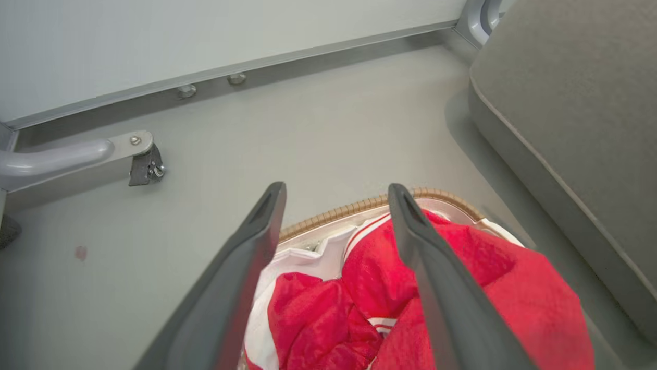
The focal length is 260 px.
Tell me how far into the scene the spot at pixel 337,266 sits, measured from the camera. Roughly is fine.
29 cm from the camera.

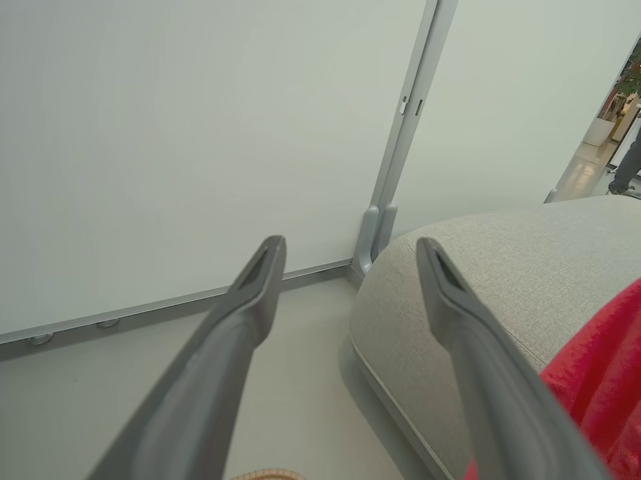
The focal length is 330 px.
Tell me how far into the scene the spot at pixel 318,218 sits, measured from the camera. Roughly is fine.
72 cm from the camera.

